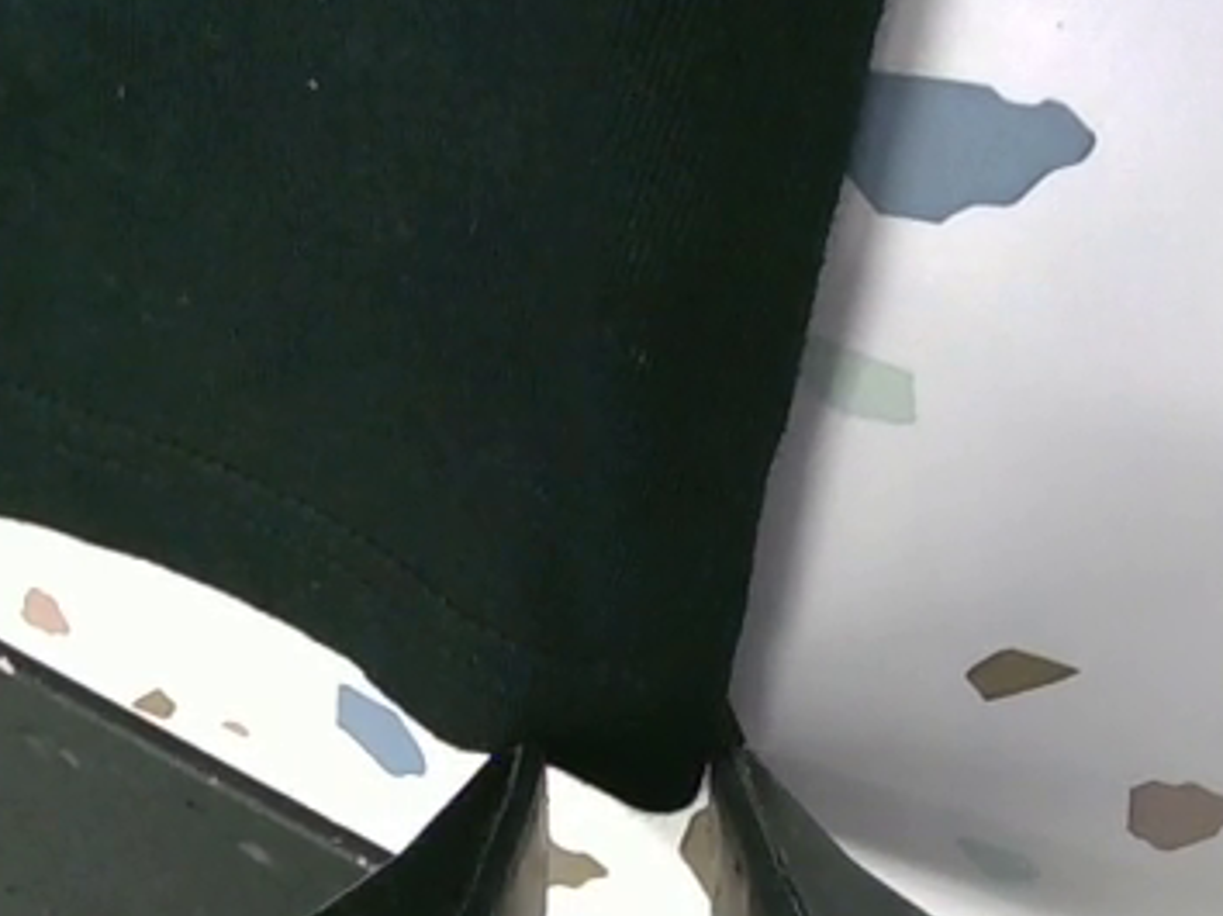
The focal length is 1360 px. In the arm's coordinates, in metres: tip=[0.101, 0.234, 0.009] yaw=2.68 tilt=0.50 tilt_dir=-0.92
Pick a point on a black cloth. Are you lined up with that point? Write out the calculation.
Black cloth: pixel (271, 174)
Spot straight below the gripper: (631, 765)
Offset right in the image ≈ -0.035 m
Offset up in the image ≈ 0.062 m
Image right, in the arm's axes = (cos(yaw), sin(yaw)) = (cos(2.68), sin(2.68)) = (-0.895, 0.445)
Image up, in the arm's axes = (-sin(yaw), cos(yaw)) = (-0.445, -0.895)
Move = offset right * image right + offset up * image up = -0.035 * (-0.895, 0.445) + 0.062 * (-0.445, -0.895) = (0.004, -0.071) m
Goal = tip + move = (0.101, 0.234) + (0.004, -0.071) = (0.105, 0.163) m
Length of the move = sqrt(0.004^2 + (-0.071)^2) = 0.071 m
Lined up (within 0.02 m)? 0.071 >= 0.02, so no
